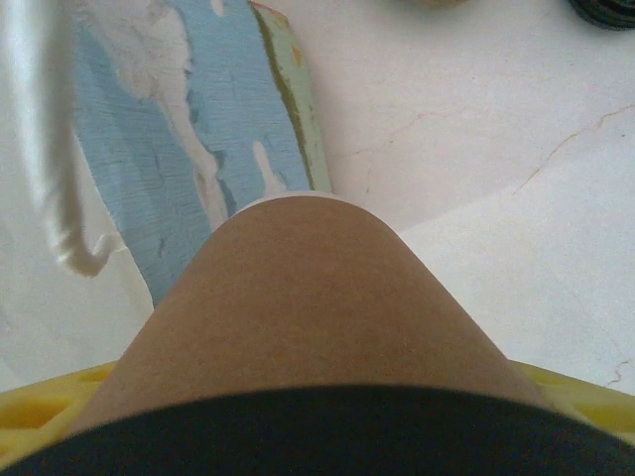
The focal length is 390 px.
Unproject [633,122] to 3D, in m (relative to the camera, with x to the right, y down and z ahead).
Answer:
(0.248, -0.090, 0.301)

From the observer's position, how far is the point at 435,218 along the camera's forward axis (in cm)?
34.3

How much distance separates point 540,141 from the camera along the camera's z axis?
31.6cm

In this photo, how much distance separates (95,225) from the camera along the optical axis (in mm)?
407

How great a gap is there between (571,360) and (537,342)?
0.033 metres

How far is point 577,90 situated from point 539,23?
6.1 centimetres

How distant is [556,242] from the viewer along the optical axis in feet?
1.077

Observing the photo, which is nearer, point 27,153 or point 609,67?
point 609,67

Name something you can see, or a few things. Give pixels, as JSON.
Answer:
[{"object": "takeout coffee", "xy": [317, 297]}]

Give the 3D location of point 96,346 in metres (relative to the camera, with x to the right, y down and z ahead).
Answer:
(-0.243, 0.121, 0.430)

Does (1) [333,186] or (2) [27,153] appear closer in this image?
(1) [333,186]

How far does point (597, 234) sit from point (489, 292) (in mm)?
98

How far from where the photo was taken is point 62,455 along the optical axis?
6.0 cm

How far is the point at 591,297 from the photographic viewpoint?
331 millimetres

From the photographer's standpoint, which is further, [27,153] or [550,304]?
[27,153]

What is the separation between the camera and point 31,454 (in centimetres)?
5.6

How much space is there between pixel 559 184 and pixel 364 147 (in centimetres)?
16.4

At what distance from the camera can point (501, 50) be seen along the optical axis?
308 millimetres
